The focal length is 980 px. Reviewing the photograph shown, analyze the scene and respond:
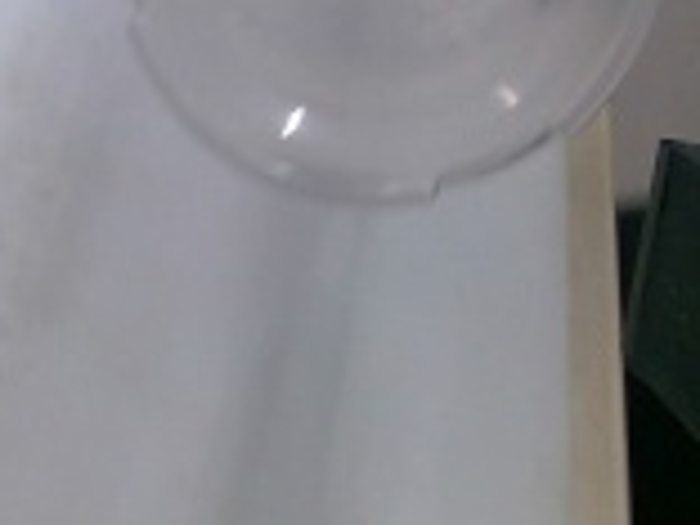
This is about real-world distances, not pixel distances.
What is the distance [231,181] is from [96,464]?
0.084 metres

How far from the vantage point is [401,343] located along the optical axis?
0.254 m

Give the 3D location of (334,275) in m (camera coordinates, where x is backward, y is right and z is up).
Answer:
(-0.259, -0.005, -0.003)

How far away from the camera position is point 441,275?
263 mm

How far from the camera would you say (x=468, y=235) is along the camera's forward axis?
0.884ft

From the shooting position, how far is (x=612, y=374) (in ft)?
0.856

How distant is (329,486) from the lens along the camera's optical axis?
0.236 meters

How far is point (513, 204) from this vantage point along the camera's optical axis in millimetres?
276

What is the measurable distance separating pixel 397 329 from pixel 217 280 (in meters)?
0.047

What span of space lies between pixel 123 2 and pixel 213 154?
6.1 centimetres

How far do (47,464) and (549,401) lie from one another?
0.122 metres

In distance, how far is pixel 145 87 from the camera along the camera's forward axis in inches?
10.81

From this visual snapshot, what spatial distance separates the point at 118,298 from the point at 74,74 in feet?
0.239

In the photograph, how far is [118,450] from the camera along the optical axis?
23.1 cm

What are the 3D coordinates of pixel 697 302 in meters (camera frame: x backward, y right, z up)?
(-0.106, 0.033, -0.004)

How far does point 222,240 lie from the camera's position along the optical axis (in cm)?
25.8

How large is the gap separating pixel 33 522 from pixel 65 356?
0.040 metres

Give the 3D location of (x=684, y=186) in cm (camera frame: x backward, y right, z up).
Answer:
(-10.7, 3.3, 0.8)
